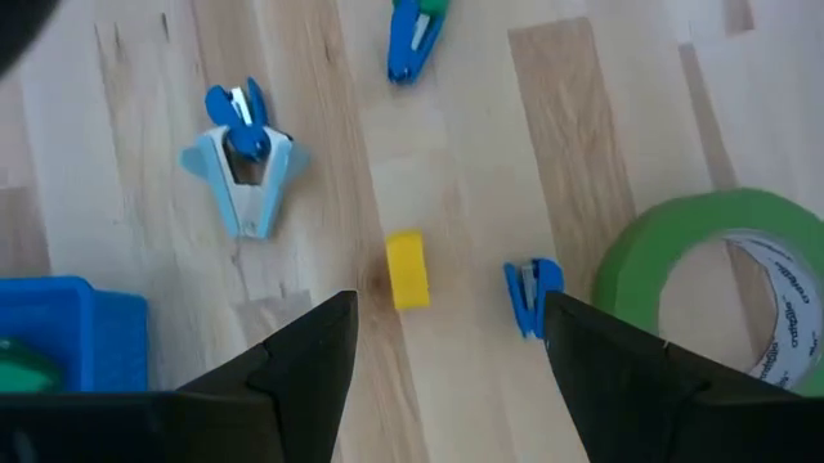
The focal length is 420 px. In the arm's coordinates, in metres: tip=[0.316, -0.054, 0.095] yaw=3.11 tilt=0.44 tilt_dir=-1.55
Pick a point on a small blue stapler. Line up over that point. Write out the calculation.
Small blue stapler: pixel (532, 295)
Where the gripper would land: (440, 291)
Gap right in the picture ≈ 0.044 m
Gap up in the picture ≈ -0.002 m
Picture right, in the arm's axes = (cos(yaw), sin(yaw)) = (cos(3.11), sin(3.11)) = (-1.000, 0.032)
Picture up, in the arm's axes = (-sin(yaw), cos(yaw)) = (-0.032, -1.000)
Move = gap right × picture right + gap up × picture up = 0.044 × (-1.000, 0.032) + (-0.002) × (-0.032, -1.000) = (-0.044, 0.003) m
New position = tip + move = (0.316, -0.054) + (-0.044, 0.003) = (0.272, -0.051) m
Distance to move = √((-0.044)² + 0.003²) = 0.044 m
Lined up before moving (within 0.02 m)? 0.044 ≥ 0.02, so no
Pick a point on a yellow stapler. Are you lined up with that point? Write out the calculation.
Yellow stapler: pixel (408, 270)
Where the gripper would land: (440, 291)
Gap right in the picture ≈ -0.015 m
Gap up in the picture ≈ 0.011 m
Picture right, in the arm's axes = (cos(yaw), sin(yaw)) = (cos(3.11), sin(3.11)) = (-1.000, 0.032)
Picture up, in the arm's axes = (-sin(yaw), cos(yaw)) = (-0.032, -1.000)
Move = gap right × picture right + gap up × picture up = -0.015 × (-1.000, 0.032) + 0.011 × (-0.032, -1.000) = (0.015, -0.011) m
New position = tip + move = (0.316, -0.054) + (0.015, -0.011) = (0.331, -0.065) m
Distance to move = √(0.015² + (-0.011)²) = 0.019 m
Lined up (within 0.02 m)? 0.019 < 0.02, so yes
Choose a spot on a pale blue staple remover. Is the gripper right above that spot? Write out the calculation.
Pale blue staple remover: pixel (245, 154)
Where the gripper would land: (440, 291)
Gap right in the picture ≈ -0.096 m
Gap up in the picture ≈ 0.067 m
Picture right, in the arm's axes = (cos(yaw), sin(yaw)) = (cos(3.11), sin(3.11)) = (-1.000, 0.032)
Picture up, in the arm's axes = (-sin(yaw), cos(yaw)) = (-0.032, -1.000)
Move = gap right × picture right + gap up × picture up = -0.096 × (-1.000, 0.032) + 0.067 × (-0.032, -1.000) = (0.094, -0.070) m
New position = tip + move = (0.316, -0.054) + (0.094, -0.070) = (0.410, -0.124) m
Distance to move = √(0.094² + (-0.070)²) = 0.117 m
Lined up (within 0.02 m)? 0.117 ≥ 0.02, so no
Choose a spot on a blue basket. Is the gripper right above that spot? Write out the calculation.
Blue basket: pixel (58, 335)
Where the gripper would land: (440, 291)
Gap right in the picture ≈ -0.195 m
Gap up in the picture ≈ -0.022 m
Picture right, in the arm's axes = (cos(yaw), sin(yaw)) = (cos(3.11), sin(3.11)) = (-1.000, 0.032)
Picture up, in the arm's axes = (-sin(yaw), cos(yaw)) = (-0.032, -1.000)
Move = gap right × picture right + gap up × picture up = -0.195 × (-1.000, 0.032) + (-0.022) × (-0.032, -1.000) = (0.196, 0.016) m
New position = tip + move = (0.316, -0.054) + (0.196, 0.016) = (0.512, -0.038) m
Distance to move = √(0.196² + 0.016²) = 0.197 m
Lined up (within 0.02 m)? 0.197 ≥ 0.02, so no
